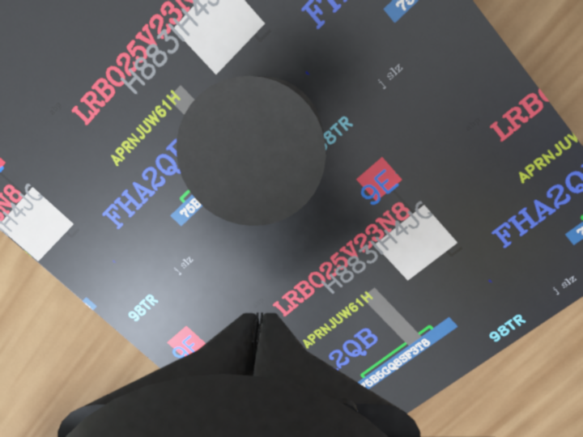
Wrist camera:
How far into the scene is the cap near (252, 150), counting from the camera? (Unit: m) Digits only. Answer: 0.103
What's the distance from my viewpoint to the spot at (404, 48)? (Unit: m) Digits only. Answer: 0.122
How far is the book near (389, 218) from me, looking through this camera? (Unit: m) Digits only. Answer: 0.137
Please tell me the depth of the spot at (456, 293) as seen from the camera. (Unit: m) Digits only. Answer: 0.144
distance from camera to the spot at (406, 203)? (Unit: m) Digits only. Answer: 0.135
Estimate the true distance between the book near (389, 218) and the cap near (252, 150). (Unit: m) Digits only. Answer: 0.055
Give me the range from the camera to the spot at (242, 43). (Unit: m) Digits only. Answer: 0.123
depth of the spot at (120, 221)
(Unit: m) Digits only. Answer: 0.142
